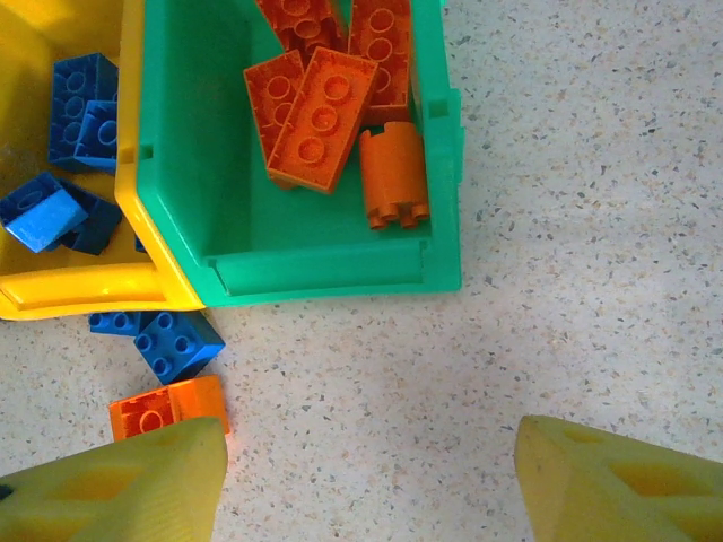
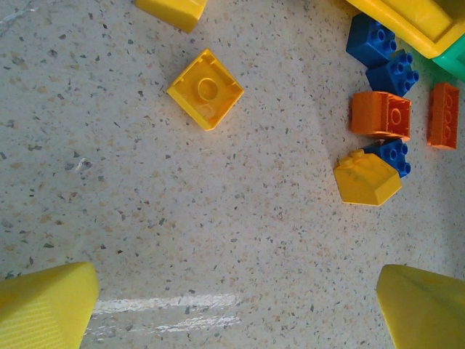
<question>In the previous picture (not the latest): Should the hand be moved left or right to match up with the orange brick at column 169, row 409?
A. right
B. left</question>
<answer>B</answer>
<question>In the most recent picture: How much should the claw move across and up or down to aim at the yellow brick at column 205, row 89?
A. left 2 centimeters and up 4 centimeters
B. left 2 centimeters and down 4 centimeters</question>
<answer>A</answer>
